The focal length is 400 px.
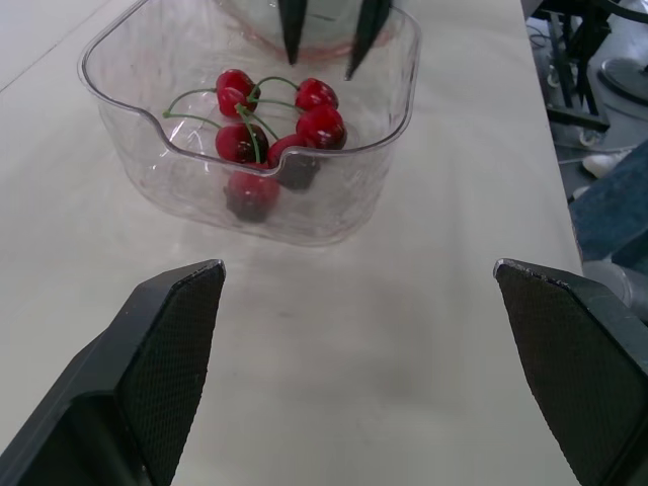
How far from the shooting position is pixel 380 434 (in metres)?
0.171

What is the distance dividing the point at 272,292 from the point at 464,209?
0.452 ft

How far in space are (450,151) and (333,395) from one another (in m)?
0.197

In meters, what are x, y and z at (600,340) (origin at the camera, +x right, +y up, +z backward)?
(0.044, -0.015, -0.064)

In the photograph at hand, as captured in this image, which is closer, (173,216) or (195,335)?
(195,335)

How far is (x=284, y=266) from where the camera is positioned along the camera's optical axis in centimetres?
22.1

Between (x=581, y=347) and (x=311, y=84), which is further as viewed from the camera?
(x=311, y=84)

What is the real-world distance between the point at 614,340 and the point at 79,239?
241 mm

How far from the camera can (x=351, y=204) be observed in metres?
0.243

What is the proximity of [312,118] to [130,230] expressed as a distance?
12.5 cm

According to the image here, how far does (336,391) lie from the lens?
18.1 centimetres

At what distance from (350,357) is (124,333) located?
142 mm

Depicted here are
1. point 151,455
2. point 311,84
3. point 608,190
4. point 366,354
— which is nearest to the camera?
point 151,455

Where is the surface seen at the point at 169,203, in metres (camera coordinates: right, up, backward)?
(-0.094, 0.025, -0.237)

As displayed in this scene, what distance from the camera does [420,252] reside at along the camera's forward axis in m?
0.237

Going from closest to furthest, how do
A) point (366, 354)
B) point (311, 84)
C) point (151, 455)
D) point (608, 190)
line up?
point (151, 455), point (366, 354), point (311, 84), point (608, 190)

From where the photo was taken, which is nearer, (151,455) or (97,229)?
(151,455)

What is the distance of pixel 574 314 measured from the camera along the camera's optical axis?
7.1 cm

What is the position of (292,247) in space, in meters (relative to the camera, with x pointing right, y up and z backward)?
(-0.020, -0.001, -0.230)

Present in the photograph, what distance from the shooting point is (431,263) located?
0.234 m

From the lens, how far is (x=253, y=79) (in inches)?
11.61

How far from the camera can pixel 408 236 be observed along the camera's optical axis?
9.59 inches

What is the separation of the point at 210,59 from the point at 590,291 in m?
0.302
